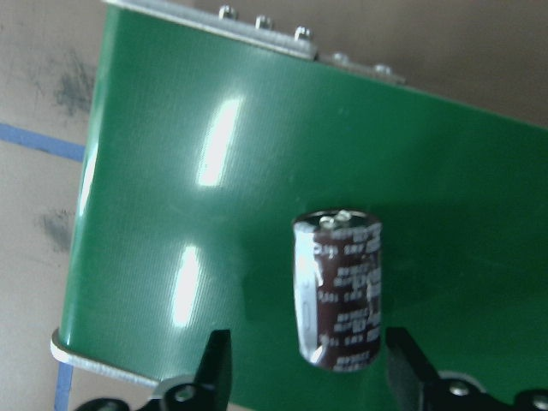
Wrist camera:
1. How far are the green conveyor belt at column 171, row 171 and the capacitor at column 338, row 290 from each other? No need to be exact.
About 8 cm
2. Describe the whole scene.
A dark brown cylinder with pale printing and a light stripe stands on a glossy green conveyor belt. Black gripper fingers reach in from the bottom edge, on either side of the cylinder. The belt has metal side rails, and a pale floor with blue lines shows at the left.
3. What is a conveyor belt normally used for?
Moving items along
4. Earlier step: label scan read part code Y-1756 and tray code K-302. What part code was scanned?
Y-1756
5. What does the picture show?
A robot gripper's black fingers near a brown printed cylinder on a green conveyor belt.
6. Depth check: which is nearer the camera, the capacitor at column 338, row 290 or the green conveyor belt at column 171, row 171?
The capacitor
